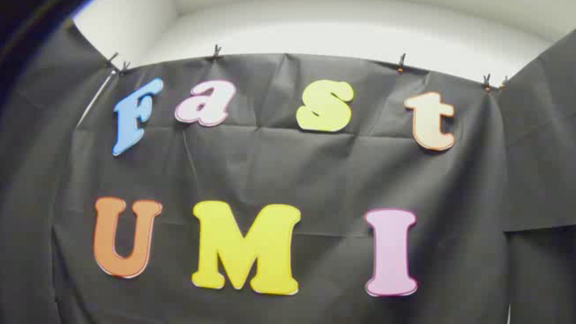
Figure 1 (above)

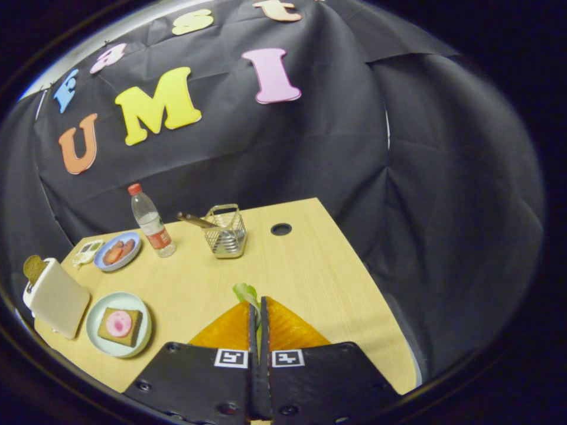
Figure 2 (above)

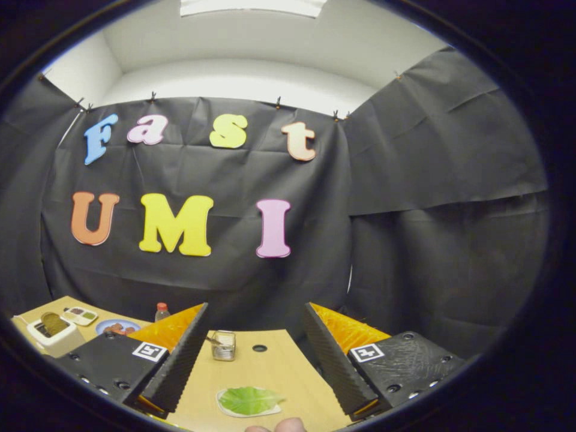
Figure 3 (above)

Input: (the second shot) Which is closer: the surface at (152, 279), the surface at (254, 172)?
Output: the surface at (152, 279)
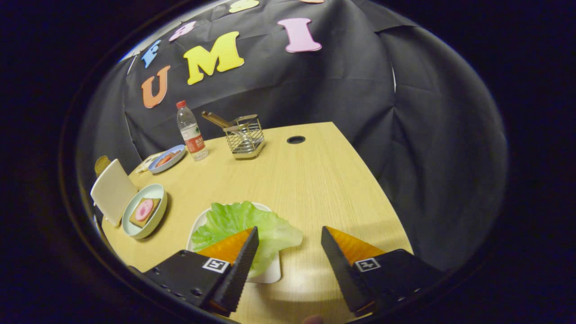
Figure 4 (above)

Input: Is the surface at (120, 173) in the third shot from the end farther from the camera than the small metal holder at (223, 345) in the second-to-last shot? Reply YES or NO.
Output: YES
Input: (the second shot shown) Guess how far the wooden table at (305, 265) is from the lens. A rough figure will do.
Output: 38 cm
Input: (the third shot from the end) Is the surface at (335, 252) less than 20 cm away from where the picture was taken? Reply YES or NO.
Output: NO
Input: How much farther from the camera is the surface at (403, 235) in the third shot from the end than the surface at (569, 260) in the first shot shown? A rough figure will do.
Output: 30 cm
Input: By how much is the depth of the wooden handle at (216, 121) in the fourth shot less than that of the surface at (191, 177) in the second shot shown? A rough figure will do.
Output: 39 cm
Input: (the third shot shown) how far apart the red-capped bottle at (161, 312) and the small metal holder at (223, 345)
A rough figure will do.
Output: 24 cm
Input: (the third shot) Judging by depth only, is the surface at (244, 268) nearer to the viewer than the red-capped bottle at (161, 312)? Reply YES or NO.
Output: NO
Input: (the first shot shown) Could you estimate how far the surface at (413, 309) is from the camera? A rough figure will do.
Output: 71 cm
